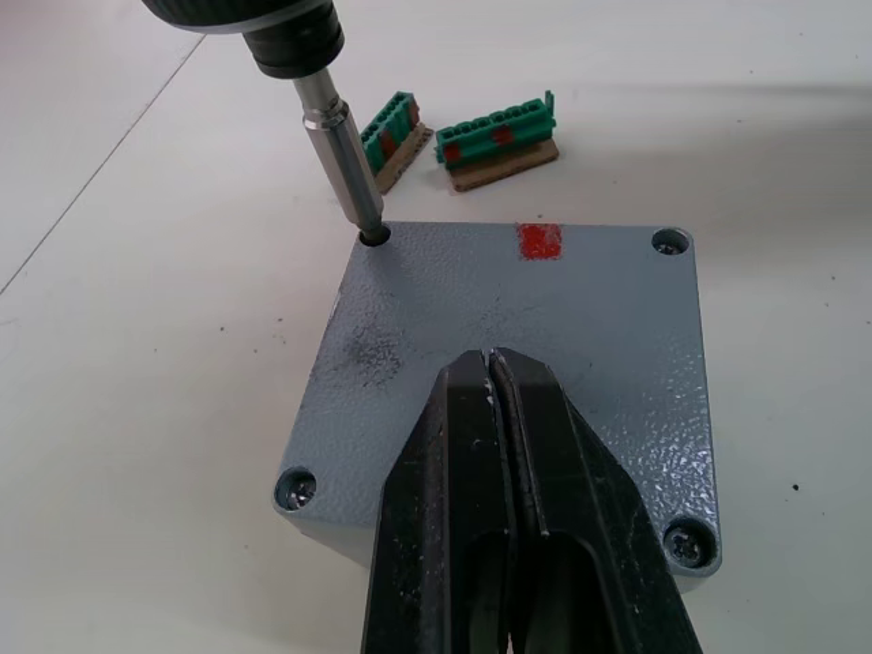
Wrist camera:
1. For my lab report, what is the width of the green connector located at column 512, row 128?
Looks like 1.5 cm.
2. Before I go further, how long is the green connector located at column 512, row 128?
Best guess, 4.8 cm.
